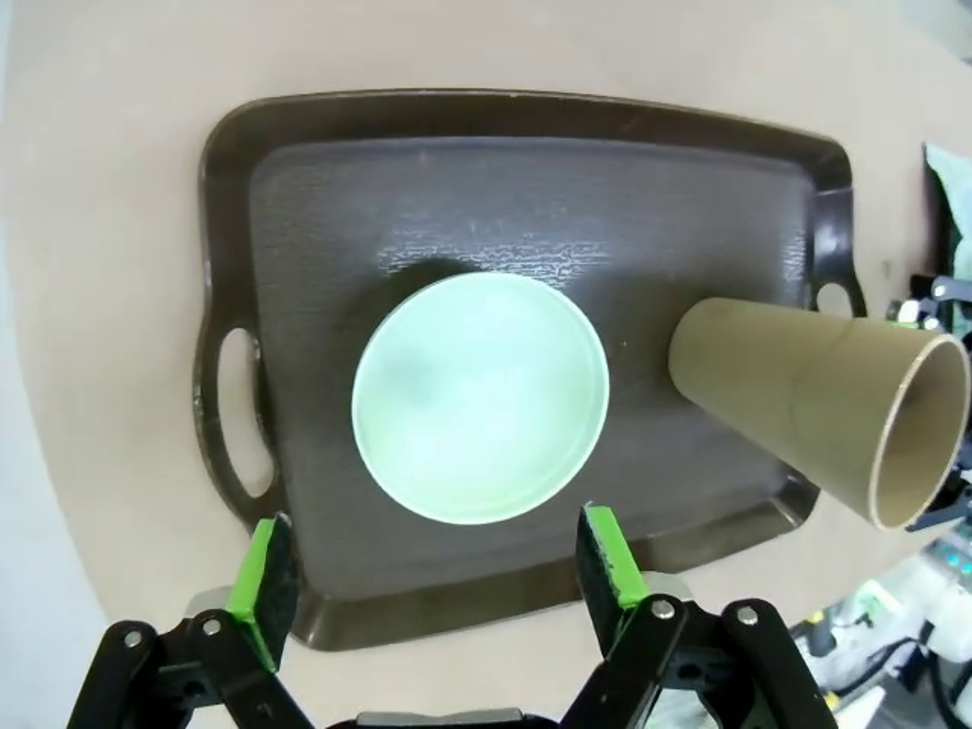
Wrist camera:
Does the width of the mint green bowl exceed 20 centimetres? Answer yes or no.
No.
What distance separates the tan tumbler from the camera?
Roughly 17.9 centimetres.
